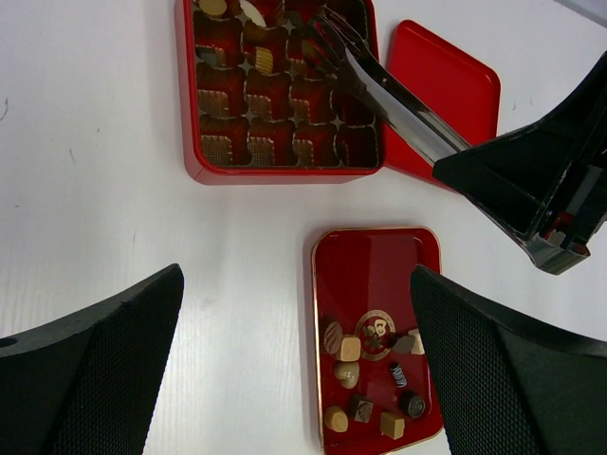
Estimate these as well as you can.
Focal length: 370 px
In camera coordinates, the tray near (374, 265) has a depth of 16.3 in.
Looking through the camera, the box near (285, 173) is about 12.6 in away.
Measured from the camera, the spot at (288, 302) is 14.6 in away.
The distance from the camera to the spot at (485, 440) is 3.6 in.
The range from the camera to the spot at (247, 257) is 14.0 in.
Looking through the camera, the spot at (502, 256) is about 20.1 in away.
